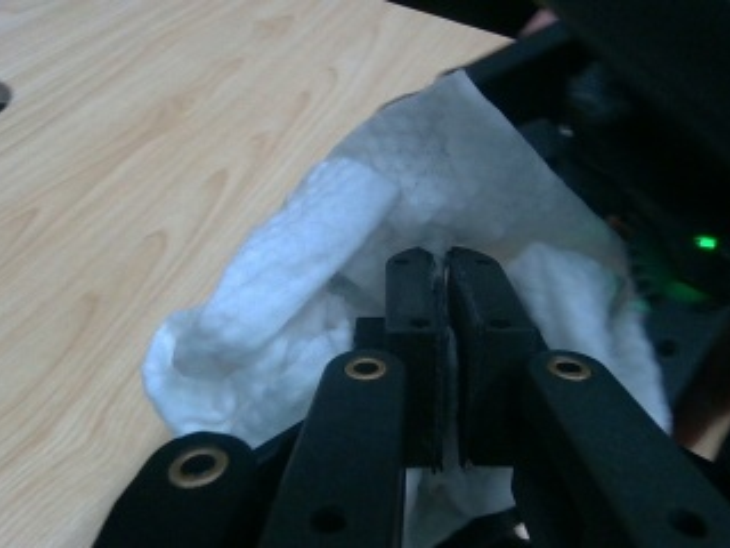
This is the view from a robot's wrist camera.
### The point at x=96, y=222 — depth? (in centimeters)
Looks like 24.6 centimeters.

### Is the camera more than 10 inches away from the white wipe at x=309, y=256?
no

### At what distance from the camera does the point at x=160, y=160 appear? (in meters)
It's roughly 0.273 meters from the lens.

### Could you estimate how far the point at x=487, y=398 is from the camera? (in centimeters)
That's 7.7 centimeters.

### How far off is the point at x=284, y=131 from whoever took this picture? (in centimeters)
Maybe 29.1 centimeters.

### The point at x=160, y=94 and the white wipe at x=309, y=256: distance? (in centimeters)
I'd say 23.6 centimeters.

